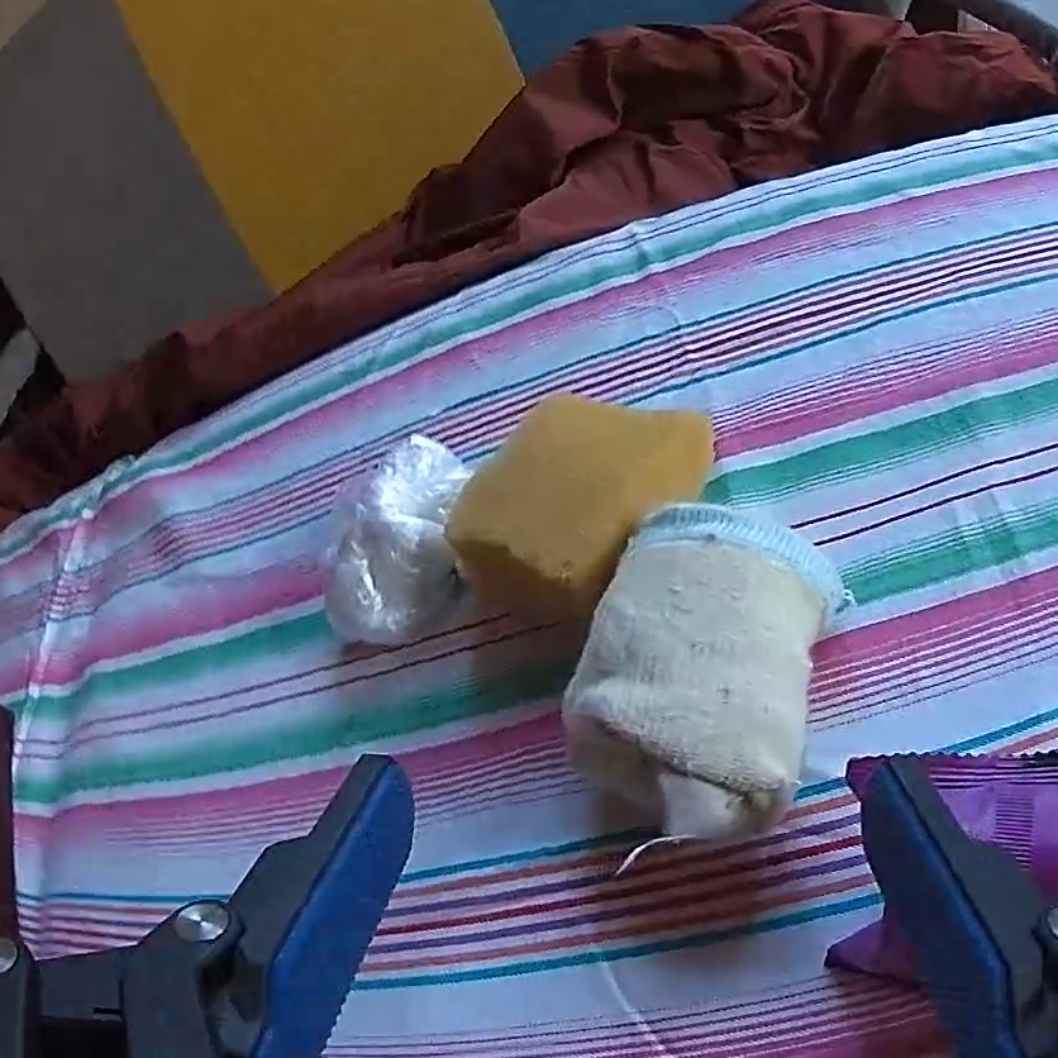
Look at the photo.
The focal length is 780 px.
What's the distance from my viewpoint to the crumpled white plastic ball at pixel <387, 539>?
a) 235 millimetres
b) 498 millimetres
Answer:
a
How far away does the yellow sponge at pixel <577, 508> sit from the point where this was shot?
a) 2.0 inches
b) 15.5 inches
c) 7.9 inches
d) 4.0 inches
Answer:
c
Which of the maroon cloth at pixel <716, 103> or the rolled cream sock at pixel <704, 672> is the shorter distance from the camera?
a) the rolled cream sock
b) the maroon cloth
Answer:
a
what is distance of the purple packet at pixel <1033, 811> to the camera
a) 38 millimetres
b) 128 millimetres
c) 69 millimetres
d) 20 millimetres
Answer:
b
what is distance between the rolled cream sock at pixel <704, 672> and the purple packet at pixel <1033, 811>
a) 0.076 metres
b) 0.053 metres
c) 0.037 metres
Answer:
a
